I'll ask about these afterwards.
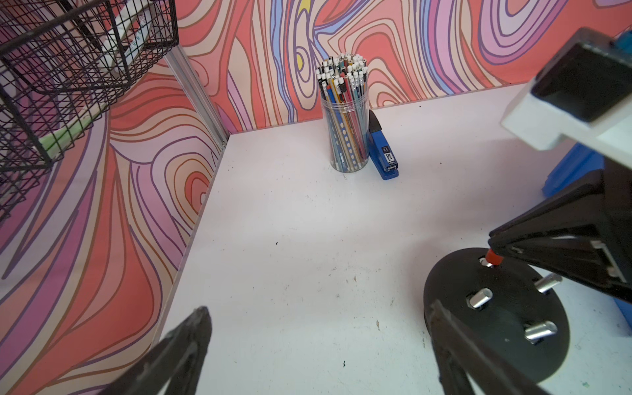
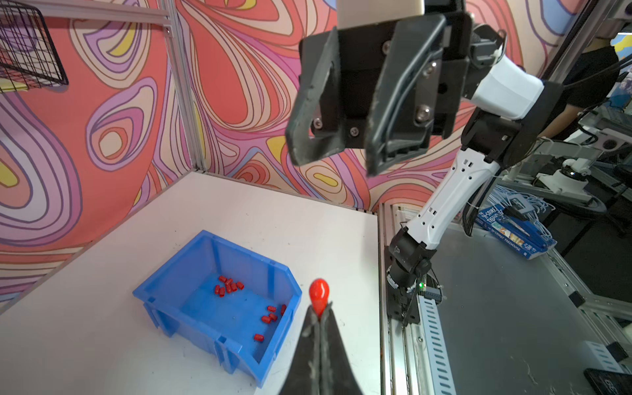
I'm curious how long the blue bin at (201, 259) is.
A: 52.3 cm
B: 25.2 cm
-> B: 25.2 cm
